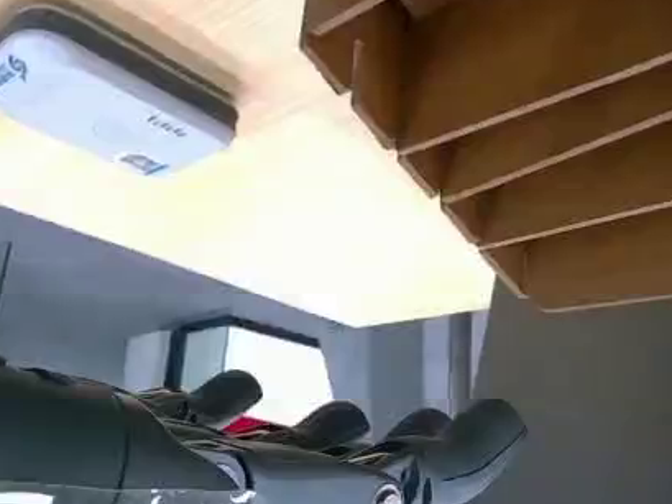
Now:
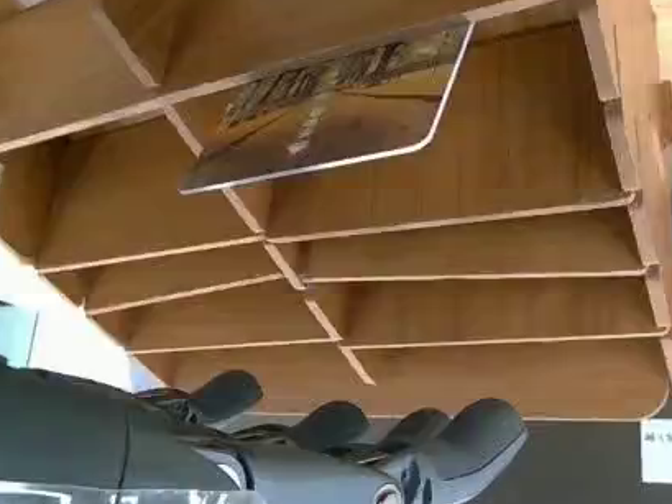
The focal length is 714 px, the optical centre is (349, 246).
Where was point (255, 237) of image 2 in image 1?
out of view
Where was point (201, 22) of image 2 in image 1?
out of view
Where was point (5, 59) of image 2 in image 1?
out of view
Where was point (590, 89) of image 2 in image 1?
out of view
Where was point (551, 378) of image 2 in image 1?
out of view
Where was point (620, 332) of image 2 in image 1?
out of view
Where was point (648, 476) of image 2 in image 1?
out of view
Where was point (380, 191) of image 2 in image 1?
out of view
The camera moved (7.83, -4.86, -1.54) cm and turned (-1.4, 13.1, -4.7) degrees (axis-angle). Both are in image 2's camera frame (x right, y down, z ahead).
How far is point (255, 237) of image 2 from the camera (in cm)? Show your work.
Same point in image 1: out of view, so can't triangulate
Depth by eye ≈ 20.8 cm
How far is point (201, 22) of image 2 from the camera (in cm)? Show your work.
Same point in image 1: out of view, so can't triangulate
Depth by eye ≈ 17.7 cm
